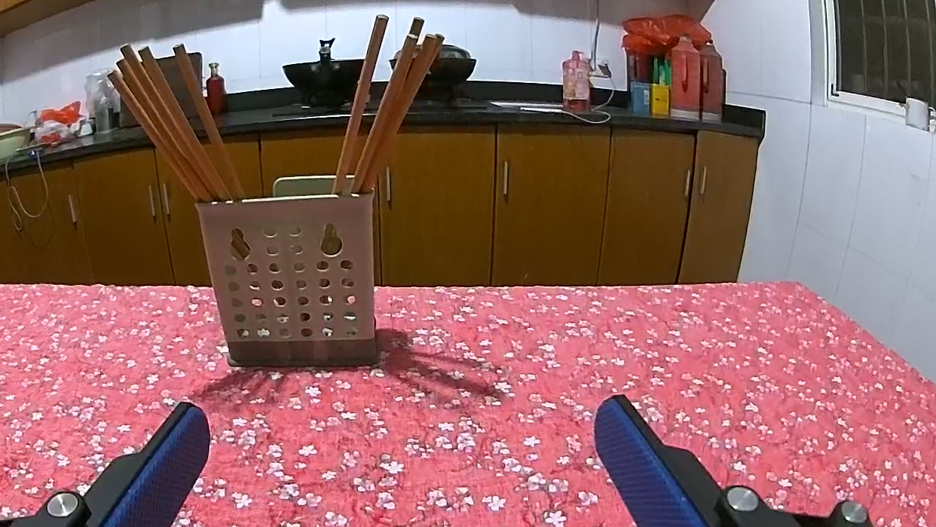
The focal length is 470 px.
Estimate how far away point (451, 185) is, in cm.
147.2
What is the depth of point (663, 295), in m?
0.487
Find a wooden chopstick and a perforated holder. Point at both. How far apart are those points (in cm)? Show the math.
Wooden chopstick: pixel (347, 166), depth: about 30.3 cm
Perforated holder: pixel (292, 258), depth: about 33.5 cm
Difference in the image plane: about 7.5 cm
Depth difference = 33.5 - 30.3 = 3.2 cm
Straight-line distance = sqrt(difference in the image plane^2 + depth difference^2) = sqrt(7.5^2 + 3.2^2) = 8.2 cm
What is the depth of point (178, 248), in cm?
149.4
